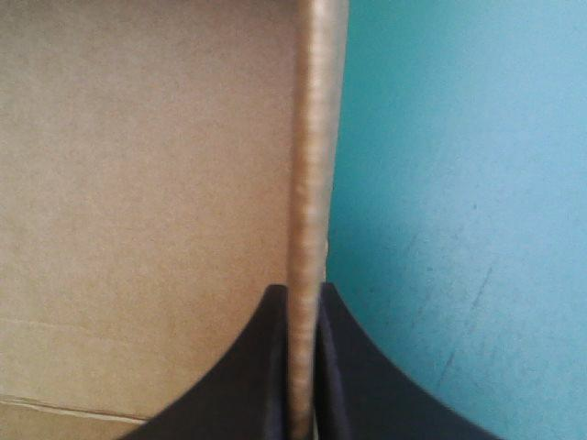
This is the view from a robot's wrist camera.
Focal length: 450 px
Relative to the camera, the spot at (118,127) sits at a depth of 173 millimetres.
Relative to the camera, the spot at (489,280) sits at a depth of 270 millimetres.
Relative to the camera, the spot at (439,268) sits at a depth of 279 millimetres.
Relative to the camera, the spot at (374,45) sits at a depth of 336 millimetres.
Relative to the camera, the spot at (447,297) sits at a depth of 273 millimetres.
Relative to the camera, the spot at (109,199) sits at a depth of 178 millimetres.
